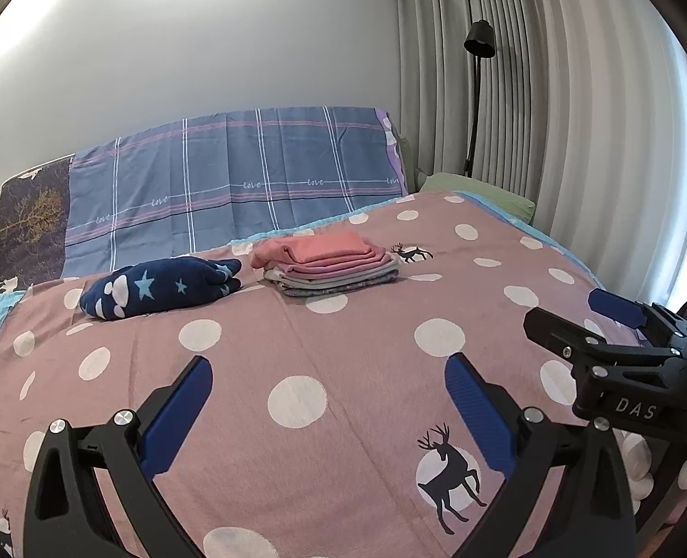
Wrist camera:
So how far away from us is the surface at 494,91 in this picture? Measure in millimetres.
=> Approximately 897 mm.
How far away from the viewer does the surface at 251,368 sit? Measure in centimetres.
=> 32.2 cm.
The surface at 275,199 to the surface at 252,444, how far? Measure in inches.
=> Approximately 36.0 in.
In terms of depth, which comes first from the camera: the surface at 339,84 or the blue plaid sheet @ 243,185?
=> That's the blue plaid sheet @ 243,185.
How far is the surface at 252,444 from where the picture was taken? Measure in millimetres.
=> I'd say 230 mm.
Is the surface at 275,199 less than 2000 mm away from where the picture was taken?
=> yes
